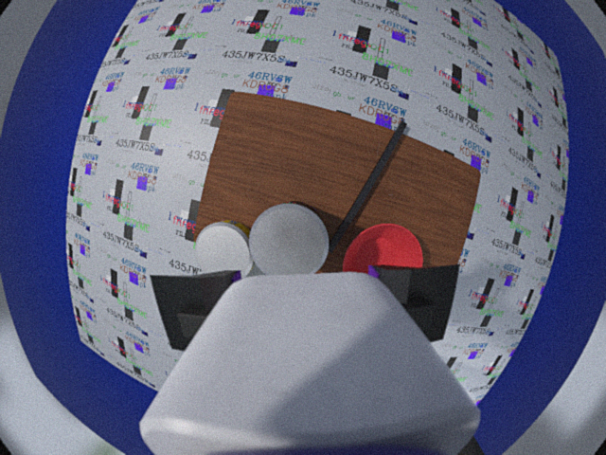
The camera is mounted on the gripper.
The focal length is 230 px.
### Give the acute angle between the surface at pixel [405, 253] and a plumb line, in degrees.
About 34°.

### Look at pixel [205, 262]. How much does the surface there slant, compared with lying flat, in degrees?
About 1°.

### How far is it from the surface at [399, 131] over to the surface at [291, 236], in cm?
About 22 cm.

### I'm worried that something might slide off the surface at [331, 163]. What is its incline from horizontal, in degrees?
About 0°.

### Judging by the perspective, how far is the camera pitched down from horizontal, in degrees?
About 82°.

